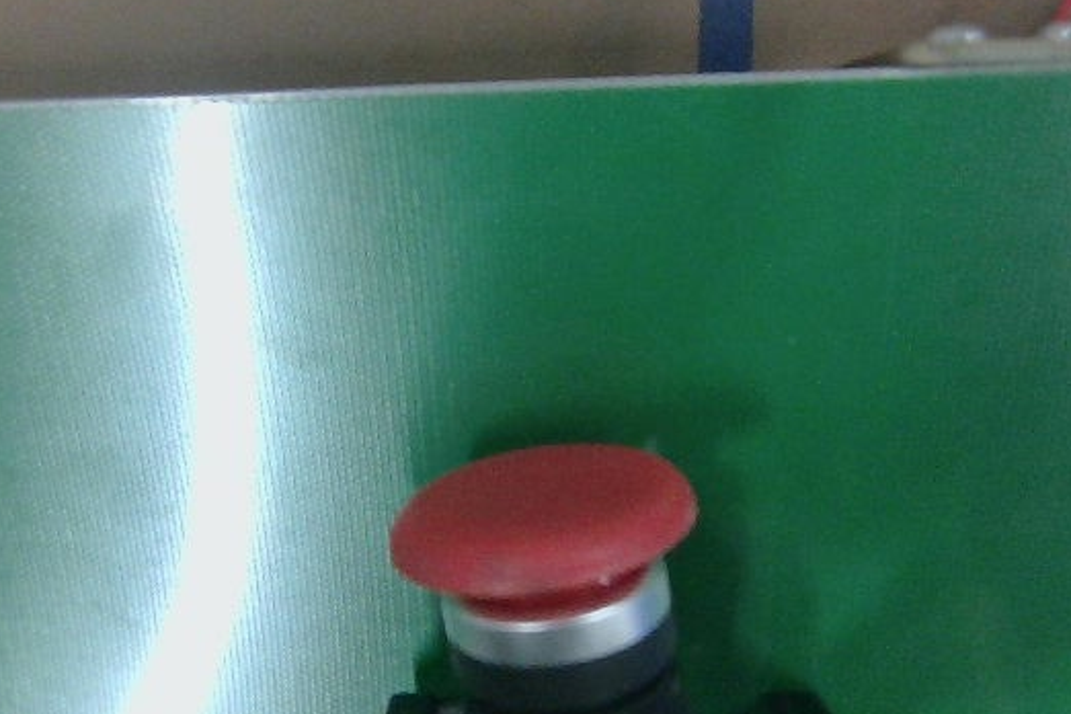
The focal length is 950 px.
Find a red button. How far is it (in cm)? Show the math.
Position in the image: (554, 528)
Edges: (392, 556), (696, 506)
Size in the image = √((696 - 392)² + (556 - 506)²) = 308 px
Physical size ≈ 3.9 cm
Depth = focal length · physical size / size in the image = 950 · 3.9 / 308 = 12.0 cm
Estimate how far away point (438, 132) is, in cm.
12.7
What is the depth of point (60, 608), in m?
0.151
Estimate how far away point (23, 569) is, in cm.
15.0
